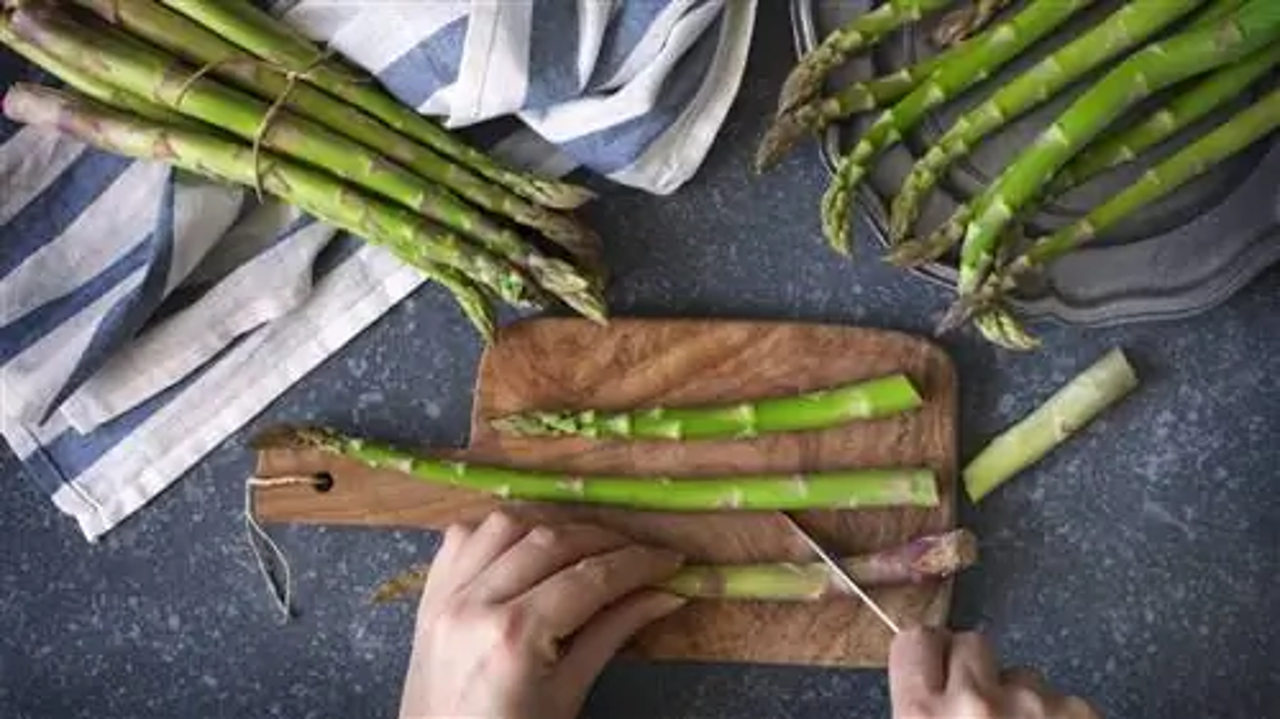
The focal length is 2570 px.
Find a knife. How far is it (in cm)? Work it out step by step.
Location: (840, 574)
Edge pixels: (782, 513), (897, 633)
Span in pixels = sqrt((897 - 782)^2 + (633 - 513)^2) = 166 px
Actual span ≈ 5.8 cm
Distance = focal length * actual span / span in pixels = 2570 * 5.8 / 166 = 89.8 cm
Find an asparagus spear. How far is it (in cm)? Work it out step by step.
Location: (638, 484)
Edge pixels: (259, 443), (935, 500)
Span in pixels = sqrt((935 - 259)^2 + (500 - 443)^2) = 678 px
Actual span ≈ 23.6 cm
Distance = focal length * actual span / span in pixels = 2570 * 23.6 / 678 = 89.5 cm
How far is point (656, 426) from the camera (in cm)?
89.8
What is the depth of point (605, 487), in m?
0.90
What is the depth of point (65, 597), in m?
0.95
